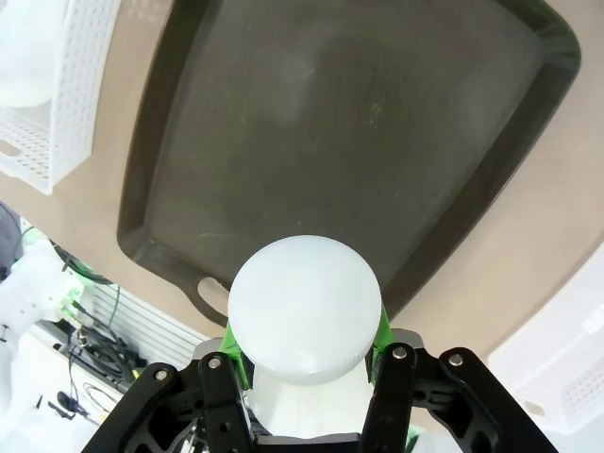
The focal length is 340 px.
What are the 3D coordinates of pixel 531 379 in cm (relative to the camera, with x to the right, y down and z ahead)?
(31.0, 19.9, 36.1)

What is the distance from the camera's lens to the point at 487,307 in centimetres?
32.0

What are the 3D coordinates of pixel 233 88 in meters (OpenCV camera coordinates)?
(-0.055, -0.114, 0.249)

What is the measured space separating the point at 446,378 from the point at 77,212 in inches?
16.61

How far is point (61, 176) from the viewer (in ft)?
0.87

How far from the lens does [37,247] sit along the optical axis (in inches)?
22.81

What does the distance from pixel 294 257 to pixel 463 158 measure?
193 mm

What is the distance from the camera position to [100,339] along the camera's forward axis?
71.9 centimetres

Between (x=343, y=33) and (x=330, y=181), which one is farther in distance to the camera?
(x=330, y=181)

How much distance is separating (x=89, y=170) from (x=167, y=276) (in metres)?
0.15

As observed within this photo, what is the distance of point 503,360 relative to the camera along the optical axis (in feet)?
1.15

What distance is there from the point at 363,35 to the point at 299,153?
10.6 cm

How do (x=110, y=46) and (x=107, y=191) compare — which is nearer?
(x=110, y=46)

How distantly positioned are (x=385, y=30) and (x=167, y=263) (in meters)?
0.30

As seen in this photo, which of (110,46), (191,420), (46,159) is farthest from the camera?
(46,159)

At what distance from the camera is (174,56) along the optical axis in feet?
0.76

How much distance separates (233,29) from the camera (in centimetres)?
22.4

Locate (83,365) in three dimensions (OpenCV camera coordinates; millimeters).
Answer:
(-611, 368, 765)

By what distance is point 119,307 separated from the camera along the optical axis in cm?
66.8

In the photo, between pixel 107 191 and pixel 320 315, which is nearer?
pixel 320 315

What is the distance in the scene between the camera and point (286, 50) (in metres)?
0.23

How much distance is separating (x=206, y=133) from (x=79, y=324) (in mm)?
627

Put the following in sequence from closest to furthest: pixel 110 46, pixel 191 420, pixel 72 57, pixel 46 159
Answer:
pixel 191 420, pixel 72 57, pixel 110 46, pixel 46 159
